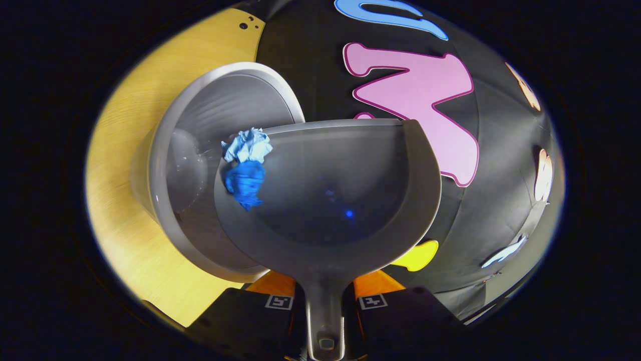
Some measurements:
Input: Is the camera more than 30 centimeters away from the grey dustpan at (341,201)?
Output: no
Input: Pixel (339,276) to the grey dustpan at (341,201), how far?
Output: around 7.5 centimeters
Input: In this photo, does pixel (356,261) lie less than 8.4 centimeters from the point the shot was taken from?
Output: no
Input: What depth would a depth sensor at the camera report for pixel (280,246)?
Output: around 12.4 centimeters
